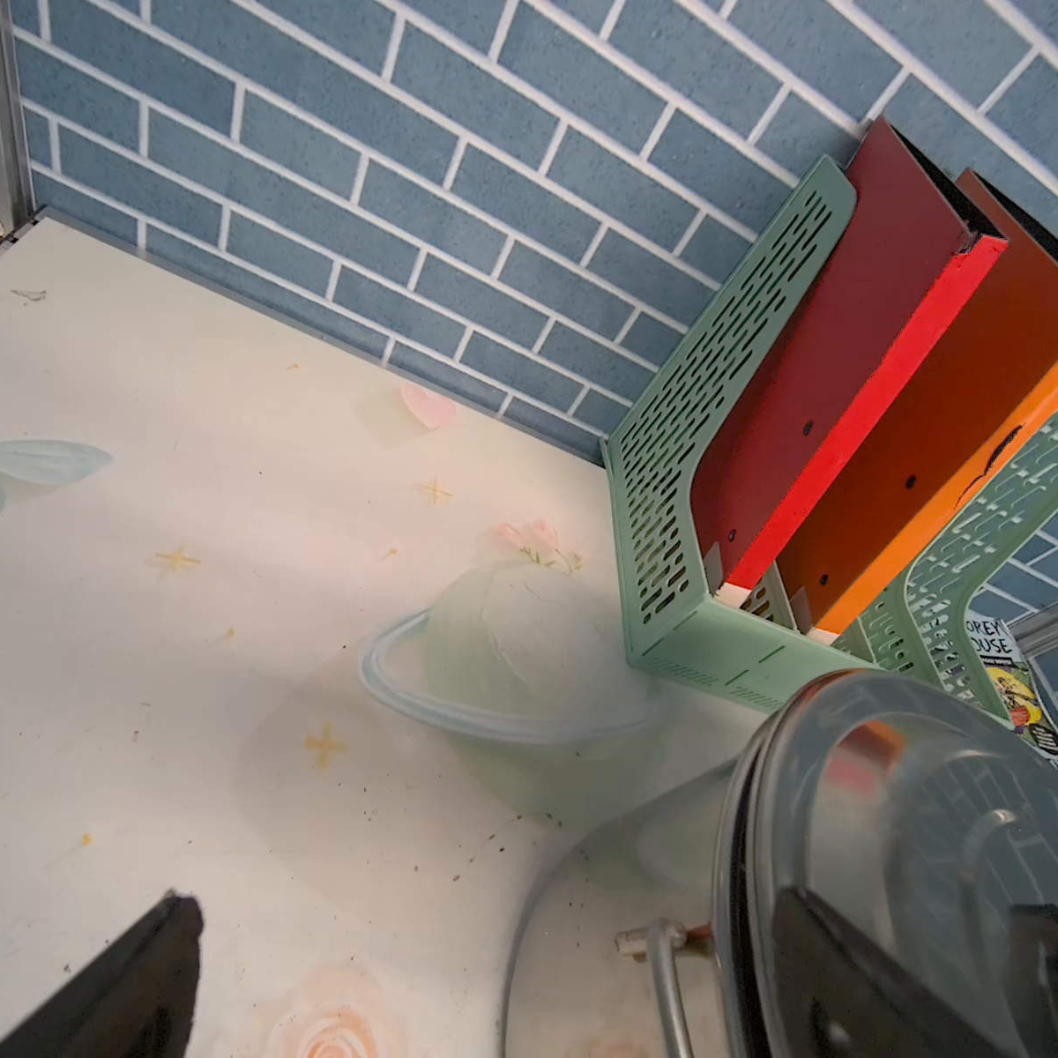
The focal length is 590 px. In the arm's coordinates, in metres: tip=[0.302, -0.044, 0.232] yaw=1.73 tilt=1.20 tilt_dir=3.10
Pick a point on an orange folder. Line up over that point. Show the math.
Orange folder: at (1043, 321)
Spot straight below the gripper: (253, 1015)
Error right in the image: about 0.275 m
Error up in the image: about 0.254 m
Image right, in the arm's axes = (cos(yaw), sin(yaw)) = (cos(1.73), sin(1.73)) = (-0.159, 0.987)
Image up, in the arm's axes = (-sin(yaw), cos(yaw)) = (-0.987, -0.159)
Move = error right * image right + error up * image up = 0.275 * (-0.159, 0.987) + 0.254 * (-0.987, -0.159) = (-0.294, 0.231) m
Goal = tip + move = (0.302, -0.044) + (-0.294, 0.231) = (0.008, 0.187) m
Length of the move = sqrt((-0.294)^2 + 0.231^2) = 0.374 m
Lined up to begin with (within 0.02 m)? 0.374 >= 0.02, so no
